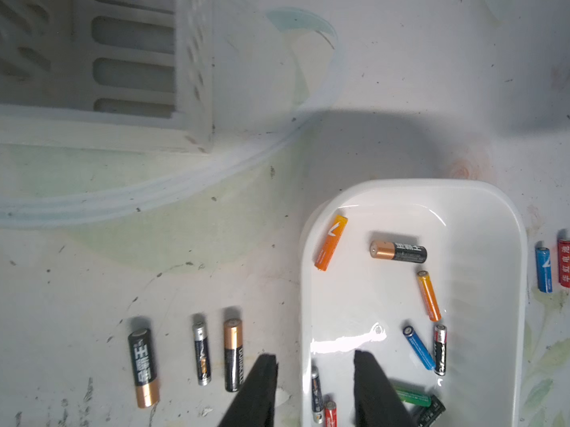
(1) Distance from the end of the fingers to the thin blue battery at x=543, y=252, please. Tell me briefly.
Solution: That's about 11.3 inches.
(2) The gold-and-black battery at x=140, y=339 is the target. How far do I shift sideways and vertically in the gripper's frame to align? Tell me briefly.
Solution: Move the gripper 4.7 inches left and 2.9 inches down.
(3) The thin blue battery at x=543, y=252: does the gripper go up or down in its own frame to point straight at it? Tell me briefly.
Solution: Move the gripper down.
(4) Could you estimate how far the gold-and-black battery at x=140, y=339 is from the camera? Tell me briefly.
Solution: Somewhere near 7.3 inches.
